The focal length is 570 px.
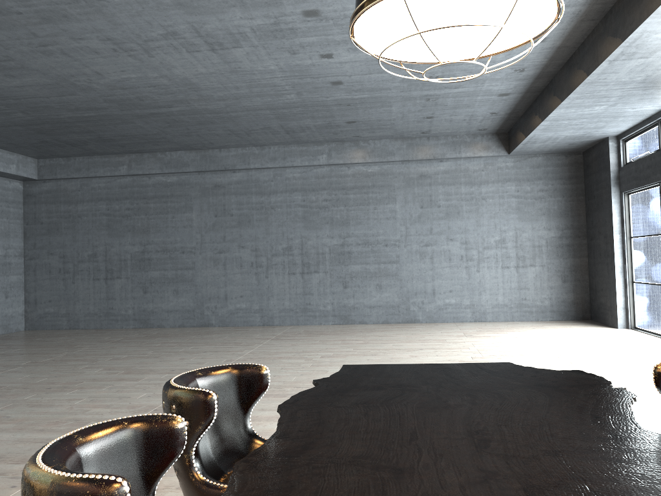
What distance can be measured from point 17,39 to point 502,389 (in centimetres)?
718

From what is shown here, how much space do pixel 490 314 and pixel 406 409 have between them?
456 inches

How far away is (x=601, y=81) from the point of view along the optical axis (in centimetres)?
773

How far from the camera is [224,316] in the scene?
1396cm

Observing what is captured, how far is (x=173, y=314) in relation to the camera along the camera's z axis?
46.3 feet

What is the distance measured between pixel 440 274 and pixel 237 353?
567 centimetres

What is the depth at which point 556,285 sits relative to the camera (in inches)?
513

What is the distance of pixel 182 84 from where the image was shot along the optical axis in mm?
8969

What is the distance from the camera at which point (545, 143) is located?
38.9 feet

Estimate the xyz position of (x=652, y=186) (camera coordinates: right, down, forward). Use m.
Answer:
(5.69, -0.97, 10.11)

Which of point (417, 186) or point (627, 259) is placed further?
point (417, 186)

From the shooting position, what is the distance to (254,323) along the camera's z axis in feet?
45.5

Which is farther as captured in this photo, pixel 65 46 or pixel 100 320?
pixel 100 320

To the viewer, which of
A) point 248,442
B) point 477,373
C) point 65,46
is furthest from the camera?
point 65,46

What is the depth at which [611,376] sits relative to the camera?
6.90 m

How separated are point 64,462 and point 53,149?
45.4 ft

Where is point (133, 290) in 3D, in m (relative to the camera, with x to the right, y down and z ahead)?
(-4.92, 1.21, 14.27)

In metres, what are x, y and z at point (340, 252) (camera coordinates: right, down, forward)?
(0.24, 0.25, 13.65)

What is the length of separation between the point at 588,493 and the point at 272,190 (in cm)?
1286

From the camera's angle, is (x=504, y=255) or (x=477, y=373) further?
(x=504, y=255)

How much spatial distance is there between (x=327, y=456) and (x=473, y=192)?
40.2 ft

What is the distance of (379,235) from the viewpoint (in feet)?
44.5

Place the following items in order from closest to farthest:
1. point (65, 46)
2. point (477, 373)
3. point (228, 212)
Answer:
point (477, 373) → point (65, 46) → point (228, 212)
